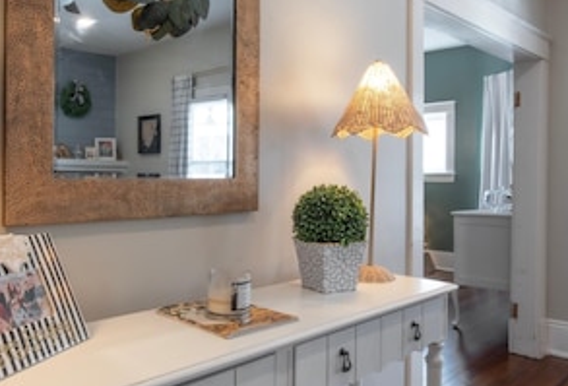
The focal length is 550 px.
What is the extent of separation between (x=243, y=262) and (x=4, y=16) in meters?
0.90

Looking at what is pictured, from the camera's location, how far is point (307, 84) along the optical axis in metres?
1.89

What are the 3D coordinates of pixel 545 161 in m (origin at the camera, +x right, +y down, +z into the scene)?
(1.76, -0.21, 3.62)

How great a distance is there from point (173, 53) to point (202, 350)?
2.64 feet

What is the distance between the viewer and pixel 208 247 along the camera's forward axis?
159 centimetres

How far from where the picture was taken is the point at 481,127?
6.17 metres

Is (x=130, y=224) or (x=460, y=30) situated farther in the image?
(x=460, y=30)

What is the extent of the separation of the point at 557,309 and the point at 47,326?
11.4 feet

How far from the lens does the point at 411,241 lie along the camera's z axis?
2379 millimetres

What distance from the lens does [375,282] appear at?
5.78 feet

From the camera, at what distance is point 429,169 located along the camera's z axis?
263 inches

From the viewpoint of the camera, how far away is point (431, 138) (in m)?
6.68

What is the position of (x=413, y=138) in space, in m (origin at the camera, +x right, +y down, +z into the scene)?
(0.56, -0.23, 2.35)

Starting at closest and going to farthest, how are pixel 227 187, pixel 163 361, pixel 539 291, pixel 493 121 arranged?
pixel 163 361 < pixel 227 187 < pixel 539 291 < pixel 493 121

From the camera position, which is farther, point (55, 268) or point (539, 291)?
point (539, 291)

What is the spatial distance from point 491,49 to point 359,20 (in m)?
1.53

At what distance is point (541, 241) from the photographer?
3.59 metres

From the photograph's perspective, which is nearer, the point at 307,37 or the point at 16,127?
the point at 16,127

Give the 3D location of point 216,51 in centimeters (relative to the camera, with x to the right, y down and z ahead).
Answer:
(-19, -40, 158)

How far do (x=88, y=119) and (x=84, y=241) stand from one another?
0.95 ft

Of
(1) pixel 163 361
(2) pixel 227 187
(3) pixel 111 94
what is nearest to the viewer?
(1) pixel 163 361

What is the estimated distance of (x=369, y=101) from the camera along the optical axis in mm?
1788

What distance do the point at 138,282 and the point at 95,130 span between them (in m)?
0.40
